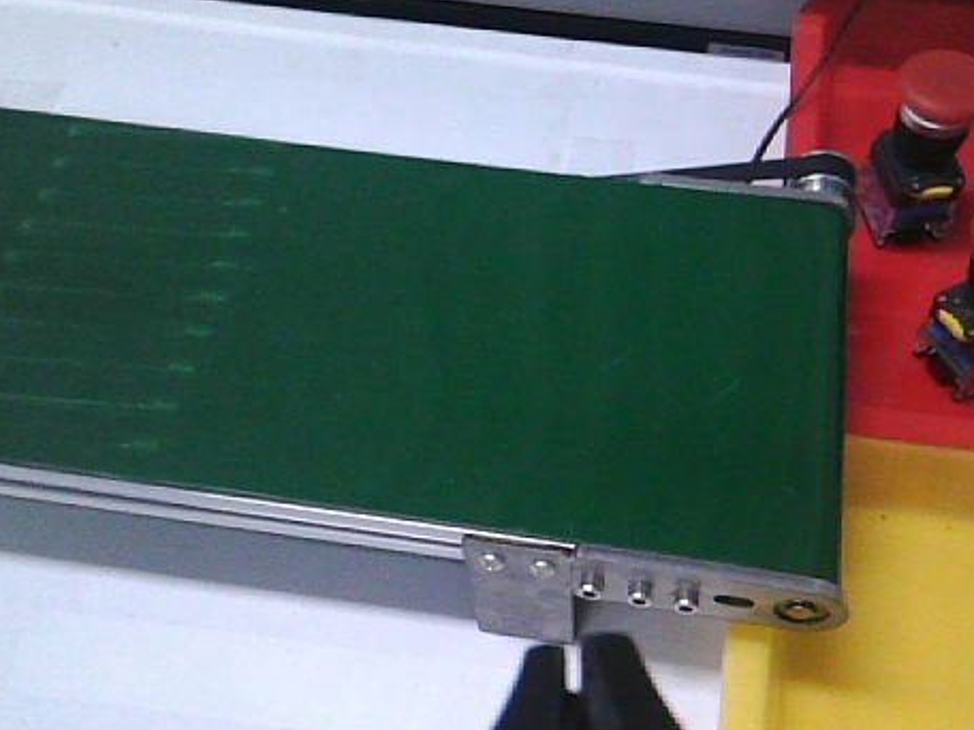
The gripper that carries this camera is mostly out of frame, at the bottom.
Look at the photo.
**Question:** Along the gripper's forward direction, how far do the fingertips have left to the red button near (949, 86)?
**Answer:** 12.7 inches

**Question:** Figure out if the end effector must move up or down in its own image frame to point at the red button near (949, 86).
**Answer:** Up

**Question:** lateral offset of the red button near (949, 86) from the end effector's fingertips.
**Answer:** 5.4 inches right

